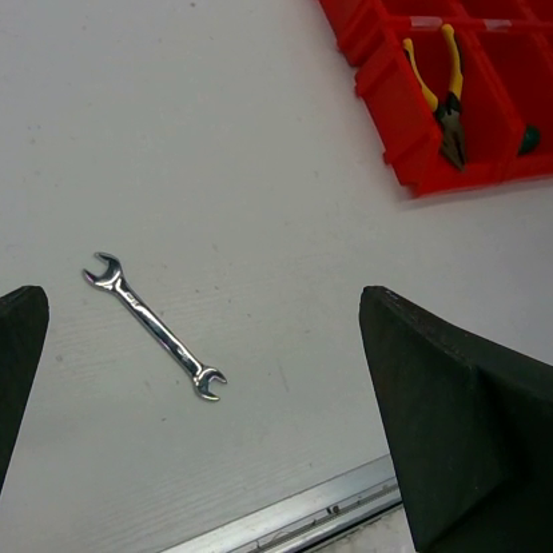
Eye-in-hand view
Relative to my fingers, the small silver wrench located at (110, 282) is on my left.
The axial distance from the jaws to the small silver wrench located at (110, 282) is 0.15 meters.
